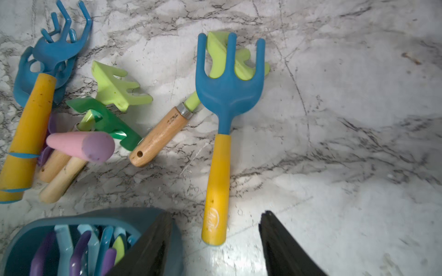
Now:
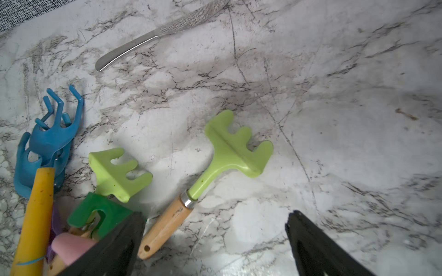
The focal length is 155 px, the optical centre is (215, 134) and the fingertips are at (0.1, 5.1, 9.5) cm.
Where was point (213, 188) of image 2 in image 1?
[211, 115]
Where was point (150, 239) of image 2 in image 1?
[143, 145]
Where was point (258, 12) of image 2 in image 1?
out of view
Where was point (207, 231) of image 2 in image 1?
[200, 154]
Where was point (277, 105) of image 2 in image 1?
[286, 41]
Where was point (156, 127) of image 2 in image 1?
[162, 53]
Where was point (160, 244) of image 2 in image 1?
[153, 153]
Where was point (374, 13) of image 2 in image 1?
out of view
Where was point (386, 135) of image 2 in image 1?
[388, 77]
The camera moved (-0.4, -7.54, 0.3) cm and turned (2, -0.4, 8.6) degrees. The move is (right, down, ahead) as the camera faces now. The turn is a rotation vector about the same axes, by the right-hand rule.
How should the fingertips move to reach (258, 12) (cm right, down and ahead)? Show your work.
In image 1: out of view, so can't triangulate
Estimated depth ≈ 20.0 cm
Right of the camera ≈ 5.7 cm
Down from the camera ≈ -14.6 cm
Offset = (right, down, depth) - fingertips = (5.7, -14.6, 20.0) - (0.1, 5.1, 9.5) = (5.6, -19.7, 10.5) cm
If I closed now, would that point be between the fingertips? no
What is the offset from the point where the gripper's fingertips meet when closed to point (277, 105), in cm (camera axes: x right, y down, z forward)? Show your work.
In image 1: (286, 41)
Lens distortion: small
With the camera's turn undone = (286, 41) rotated by (-2, 0.4, -8.6) degrees = (272, 39)
Parallax in y = 39 - 105 = -66 px
Pixels from centre = 39 - 134 = -95 px
Depth = (focal length · move down - pixels from centre · move ahead) / parallax = (155 · (-7.54) - (-95) · 0.3) / (-66) = (-1168.7 - (-28.5)) / (-66) = -1140.2 / (-66) = 17.3 cm
Right of the camera ≈ 7.0 cm
Down from the camera ≈ -3.0 cm
Offset = (right, down, depth) - fingertips = (7.0, -3.0, 17.3) - (0.1, 5.1, 9.5) = (6.9, -8.1, 7.8) cm
If I closed now, would that point be between the fingertips? no
